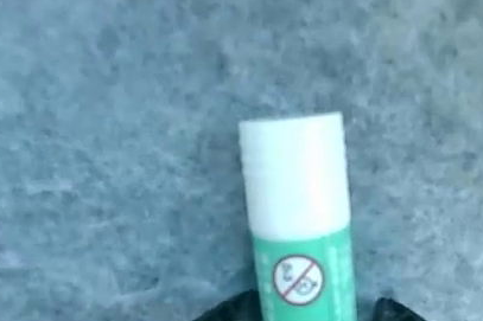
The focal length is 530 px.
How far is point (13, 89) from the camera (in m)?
0.11
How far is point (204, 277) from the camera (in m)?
0.12
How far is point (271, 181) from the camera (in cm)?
10.0
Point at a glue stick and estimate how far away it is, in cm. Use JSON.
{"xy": [293, 158], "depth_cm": 9.8}
